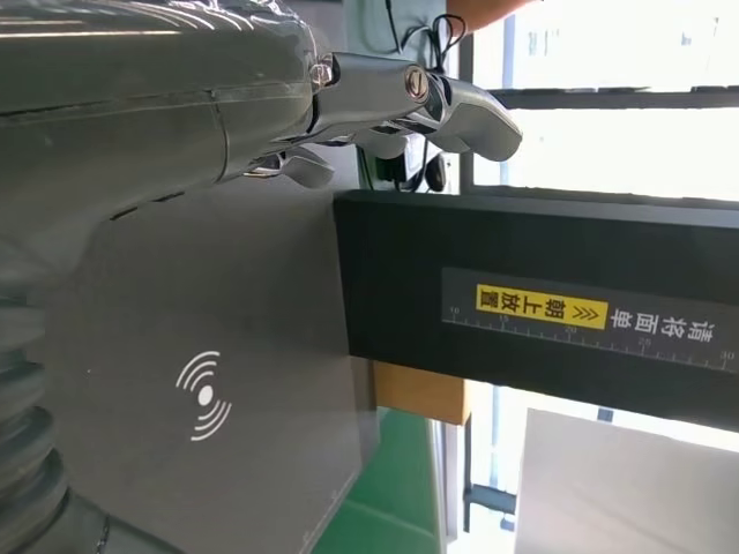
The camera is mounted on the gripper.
In camera coordinates, the spot at pixel (x=688, y=409) has a depth of 0.337 meters.
In camera coordinates, the column at (x=613, y=312) has a depth of 0.336 meters.
In camera coordinates, the spot at pixel (x=67, y=450) has a depth of 0.218 meters.
In camera coordinates, the spot at pixel (x=437, y=349) has a depth of 0.418 meters.
In camera coordinates, the spot at pixel (x=665, y=377) has a depth of 0.336 meters.
In camera coordinates, the spot at pixel (x=610, y=353) has a depth of 0.348 meters.
